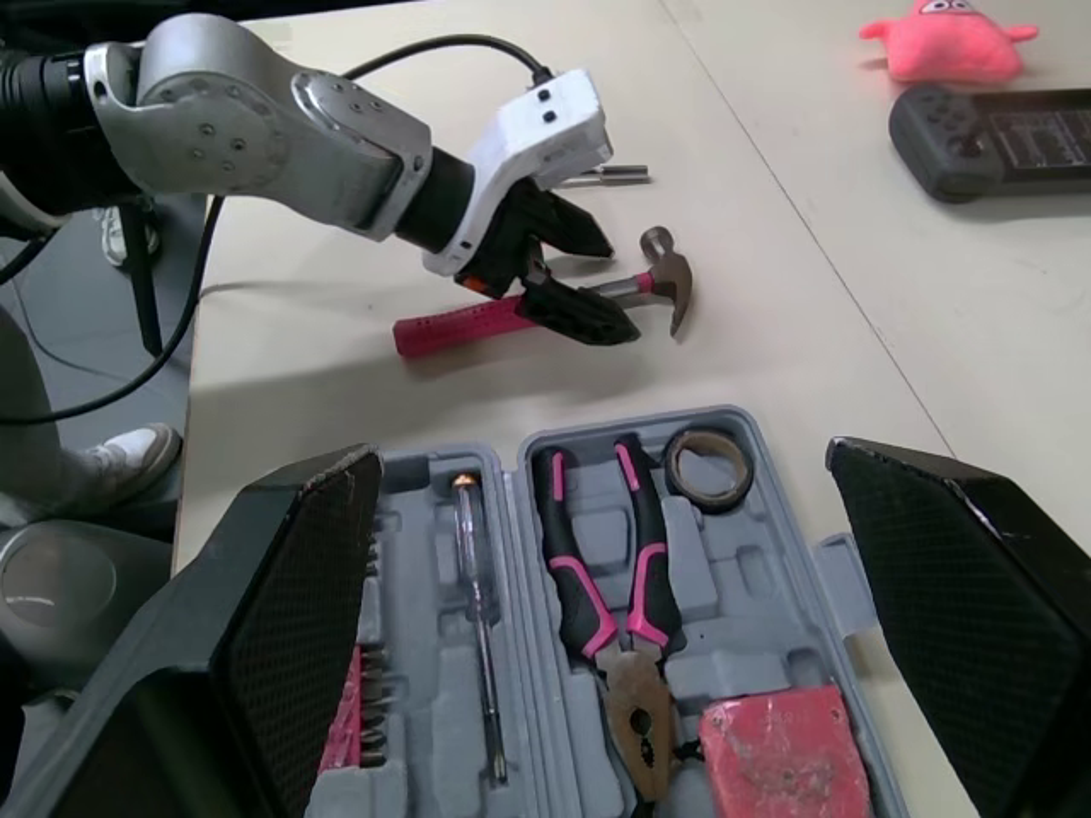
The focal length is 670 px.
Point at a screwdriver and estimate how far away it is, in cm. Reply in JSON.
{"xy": [474, 558], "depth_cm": 30.2}
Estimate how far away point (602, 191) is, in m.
0.453
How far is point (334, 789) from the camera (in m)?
0.247
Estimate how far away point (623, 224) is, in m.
0.435
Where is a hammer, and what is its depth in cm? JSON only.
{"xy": [433, 333], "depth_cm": 37.6}
